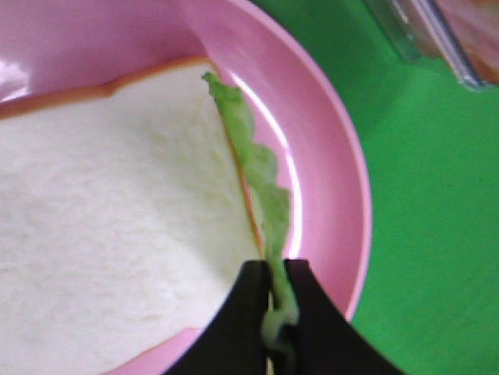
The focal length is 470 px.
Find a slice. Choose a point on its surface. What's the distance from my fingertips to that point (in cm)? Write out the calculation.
Where the fingertips would meet: at (271, 293), depth ~ 12.1 cm
Slice: at (112, 234), depth ~ 16.3 cm
Ahead = object depth - fingertip depth = 16.3 - 12.1 = 4.2 cm
Right of the fingertips ~ -5.5 cm
Down from the fingertips ~ -0.9 cm
Distance = sqrt(ahead**2 + right**2 + down**2) = sqrt(4.2**2 + (-5.5)**2 + (-0.9)**2) = 7.0 cm
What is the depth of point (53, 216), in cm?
15.5
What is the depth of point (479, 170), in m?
0.244
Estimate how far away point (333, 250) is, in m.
0.203
